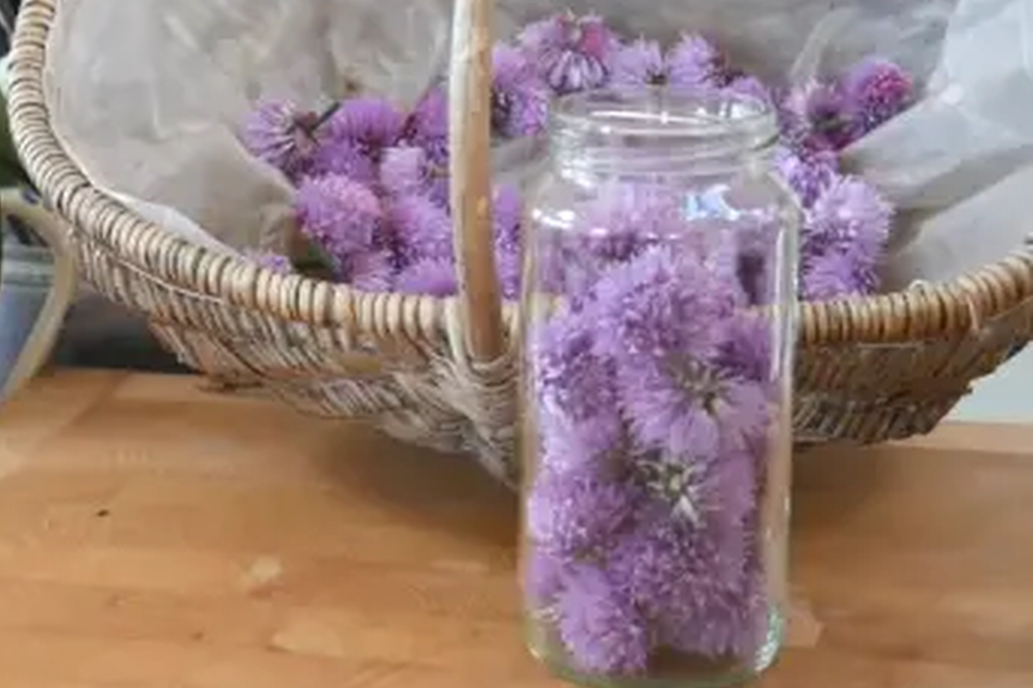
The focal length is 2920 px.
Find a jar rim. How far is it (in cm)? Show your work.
Location: (659, 131)
Opposite edges: (551, 131), (777, 131)
Size in pixels = 777 − 551 = 226 px
Actual size ≈ 6.5 cm
Depth = focal length × actual size ÷ size in pixels = 2920 × 6.5 ÷ 226 = 84.0 cm
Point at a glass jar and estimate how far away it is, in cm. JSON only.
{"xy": [659, 393], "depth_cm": 82.2}
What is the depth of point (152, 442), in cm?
104.1
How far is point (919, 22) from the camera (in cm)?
107.0
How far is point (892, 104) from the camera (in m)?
1.052
